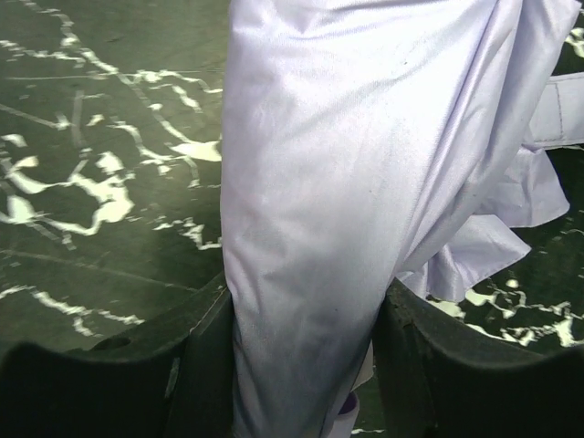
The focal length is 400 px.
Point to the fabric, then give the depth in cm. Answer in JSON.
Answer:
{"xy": [338, 182], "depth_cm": 10.1}

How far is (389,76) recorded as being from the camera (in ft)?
0.328

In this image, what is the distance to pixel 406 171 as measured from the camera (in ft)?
0.334

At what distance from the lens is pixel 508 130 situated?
0.121 metres

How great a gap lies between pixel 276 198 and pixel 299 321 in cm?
3.4

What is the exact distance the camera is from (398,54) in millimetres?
100

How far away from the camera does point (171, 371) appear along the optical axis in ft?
0.216

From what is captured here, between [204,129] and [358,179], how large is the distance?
7.1 centimetres

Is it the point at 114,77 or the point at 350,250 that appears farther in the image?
the point at 114,77

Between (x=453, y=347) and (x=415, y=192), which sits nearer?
(x=453, y=347)

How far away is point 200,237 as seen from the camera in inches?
5.93

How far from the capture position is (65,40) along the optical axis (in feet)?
0.452

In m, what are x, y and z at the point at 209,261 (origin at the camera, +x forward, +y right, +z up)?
(0.152, -0.031, -0.016)

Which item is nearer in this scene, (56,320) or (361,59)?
(361,59)

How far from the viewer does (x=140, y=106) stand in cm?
14.3

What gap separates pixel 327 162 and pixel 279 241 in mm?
24

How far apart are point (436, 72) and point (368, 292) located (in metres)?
0.062

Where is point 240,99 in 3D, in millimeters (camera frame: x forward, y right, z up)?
(104, -13, 31)
